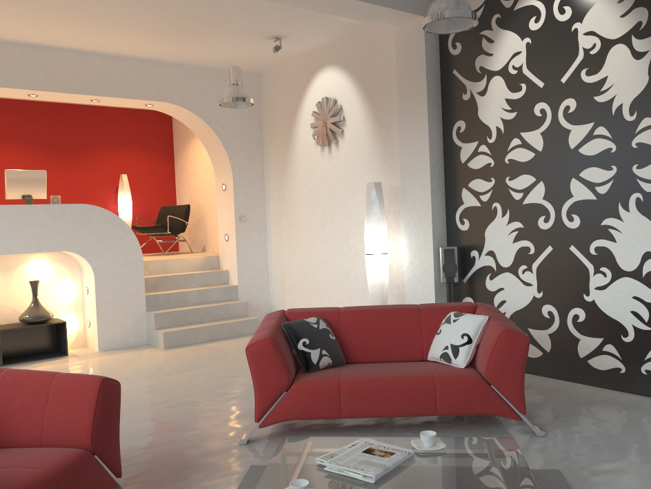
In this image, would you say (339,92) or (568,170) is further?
(339,92)

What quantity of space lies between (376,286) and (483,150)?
5.56 feet

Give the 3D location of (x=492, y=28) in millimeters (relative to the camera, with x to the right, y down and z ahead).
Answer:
(1484, -1913, 5422)

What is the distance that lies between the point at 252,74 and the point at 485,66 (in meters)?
3.92

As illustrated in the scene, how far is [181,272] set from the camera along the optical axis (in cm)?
836

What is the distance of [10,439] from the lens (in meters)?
2.96

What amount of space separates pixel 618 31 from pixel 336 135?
340 cm

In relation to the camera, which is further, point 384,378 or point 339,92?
point 339,92

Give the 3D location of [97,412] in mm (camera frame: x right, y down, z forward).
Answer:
(-1091, 803, 2927)

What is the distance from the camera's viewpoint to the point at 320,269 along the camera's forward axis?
25.1 ft

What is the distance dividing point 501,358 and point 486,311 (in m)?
0.59

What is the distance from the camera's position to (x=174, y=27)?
6372mm

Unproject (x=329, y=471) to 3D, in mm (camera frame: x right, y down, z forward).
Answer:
(17, 999, 2704)

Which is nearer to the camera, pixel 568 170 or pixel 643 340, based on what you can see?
pixel 643 340

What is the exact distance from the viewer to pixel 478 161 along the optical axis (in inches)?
221

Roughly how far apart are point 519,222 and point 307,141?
128 inches

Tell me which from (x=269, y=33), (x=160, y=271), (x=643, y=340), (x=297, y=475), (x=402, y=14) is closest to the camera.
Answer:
(x=297, y=475)

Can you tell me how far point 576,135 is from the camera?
486 centimetres

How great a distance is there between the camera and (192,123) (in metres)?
8.25

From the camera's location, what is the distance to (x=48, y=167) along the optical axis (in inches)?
380

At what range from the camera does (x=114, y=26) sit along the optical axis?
6.26m

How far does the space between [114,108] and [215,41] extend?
407 centimetres

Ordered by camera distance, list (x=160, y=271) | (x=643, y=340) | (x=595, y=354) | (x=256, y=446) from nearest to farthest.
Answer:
(x=256, y=446) → (x=643, y=340) → (x=595, y=354) → (x=160, y=271)
